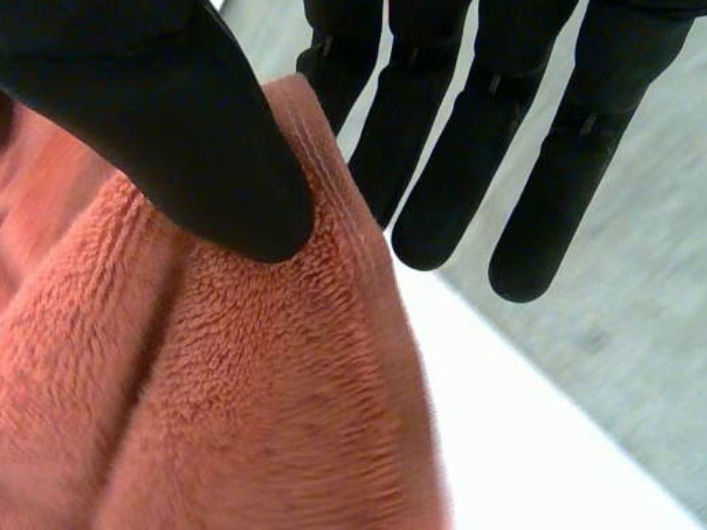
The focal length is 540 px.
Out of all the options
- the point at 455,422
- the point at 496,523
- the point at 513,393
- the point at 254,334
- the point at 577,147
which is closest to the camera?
the point at 254,334

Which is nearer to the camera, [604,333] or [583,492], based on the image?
[583,492]

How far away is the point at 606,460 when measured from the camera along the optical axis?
52.9cm

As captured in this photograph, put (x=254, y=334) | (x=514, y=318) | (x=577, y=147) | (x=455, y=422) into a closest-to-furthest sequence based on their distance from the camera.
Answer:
(x=254, y=334) < (x=577, y=147) < (x=455, y=422) < (x=514, y=318)

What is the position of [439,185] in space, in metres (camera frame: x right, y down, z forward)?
(0.021, -0.020, 0.135)

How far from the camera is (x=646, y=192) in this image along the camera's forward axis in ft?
1.859

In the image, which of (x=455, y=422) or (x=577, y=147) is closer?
(x=577, y=147)

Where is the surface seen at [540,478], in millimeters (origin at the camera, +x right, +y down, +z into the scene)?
(150, 172, 425)

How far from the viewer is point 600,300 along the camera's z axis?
0.592 meters

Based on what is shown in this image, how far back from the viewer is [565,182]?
0.121 meters

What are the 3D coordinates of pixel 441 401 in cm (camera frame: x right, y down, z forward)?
(7.2, 11.2, 43.5)

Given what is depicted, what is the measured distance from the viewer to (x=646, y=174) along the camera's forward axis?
56.7 centimetres

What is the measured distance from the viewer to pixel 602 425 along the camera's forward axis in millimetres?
590

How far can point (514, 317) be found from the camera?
25.49 inches

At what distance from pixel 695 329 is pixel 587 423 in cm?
14.8

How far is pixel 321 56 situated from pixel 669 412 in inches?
22.63

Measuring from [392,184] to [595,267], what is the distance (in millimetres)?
523

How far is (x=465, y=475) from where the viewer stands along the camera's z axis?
1.213 ft

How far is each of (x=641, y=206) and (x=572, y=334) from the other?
6.21 inches

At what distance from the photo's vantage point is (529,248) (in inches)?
4.86

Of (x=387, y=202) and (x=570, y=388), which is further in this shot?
(x=570, y=388)

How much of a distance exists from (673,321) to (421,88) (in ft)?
1.742

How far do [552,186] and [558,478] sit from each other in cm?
39.6
